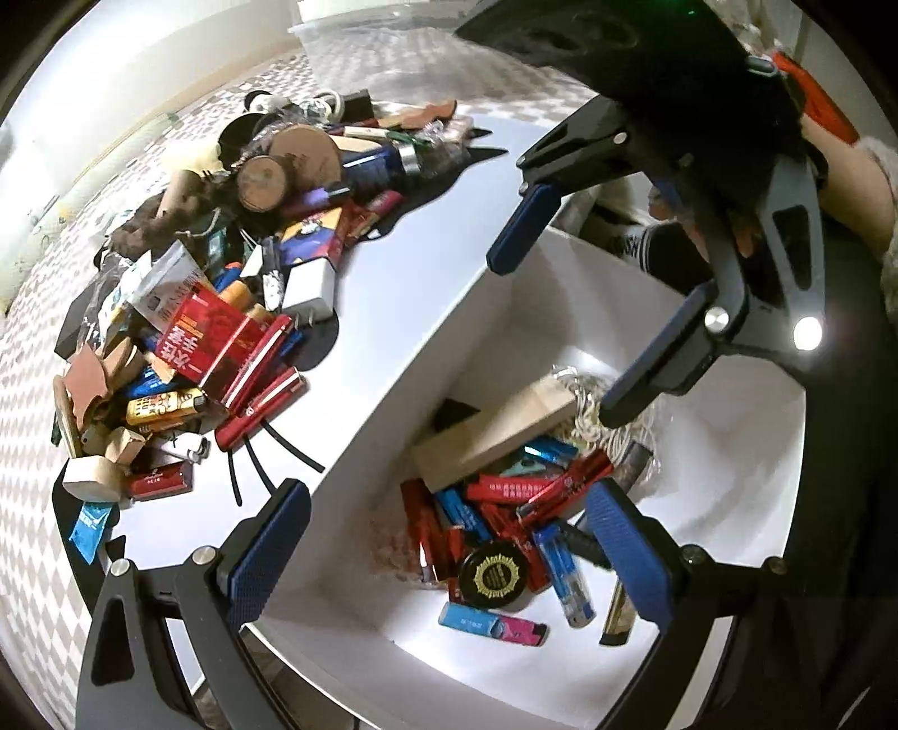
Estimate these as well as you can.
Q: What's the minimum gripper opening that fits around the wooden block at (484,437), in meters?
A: The wooden block at (484,437) measures 0.035 meters across.
